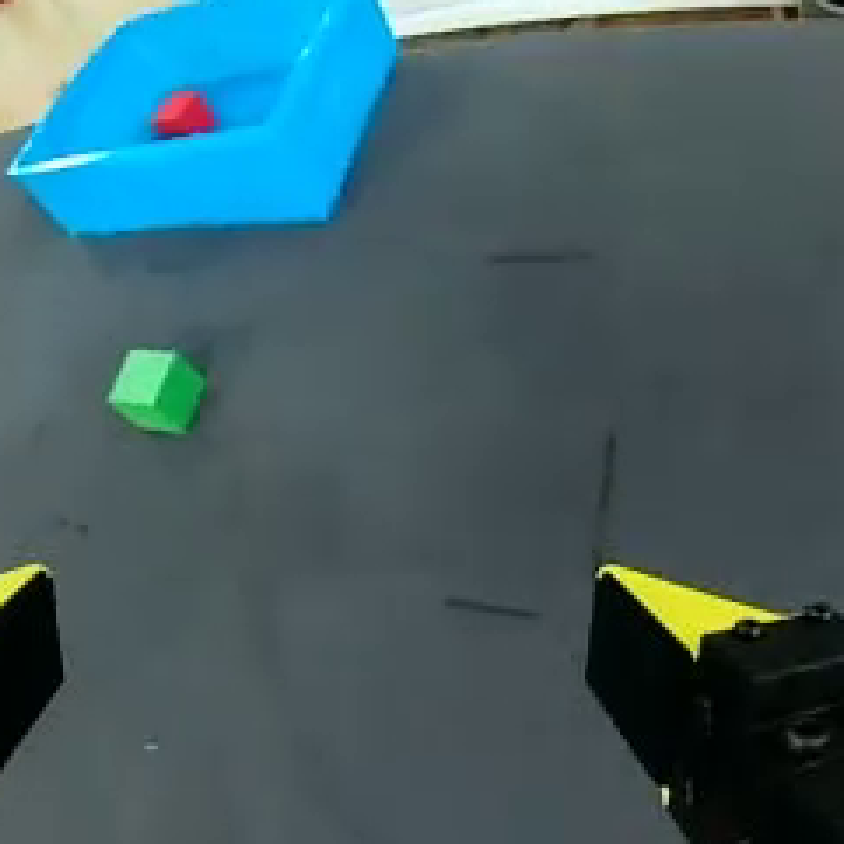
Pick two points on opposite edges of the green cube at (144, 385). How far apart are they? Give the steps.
Physical size: about 4.7 cm
Endpoints: (112, 375), (202, 405)
Apparent size = sqrt((202 - 112)^2 + (405 - 375)^2) = 95 px
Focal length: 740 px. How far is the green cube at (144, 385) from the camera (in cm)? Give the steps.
Depth = focal length * physical size / apparent size = 740 * 4.7 / 95 = 36.6 cm
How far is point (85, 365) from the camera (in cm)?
41.4
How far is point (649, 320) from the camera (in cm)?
28.9
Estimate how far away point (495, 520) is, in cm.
26.7
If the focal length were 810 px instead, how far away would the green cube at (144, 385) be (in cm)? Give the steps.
Depth = focal length * physical size / apparent size = 810 * 4.7 / 95 = 40.1 cm
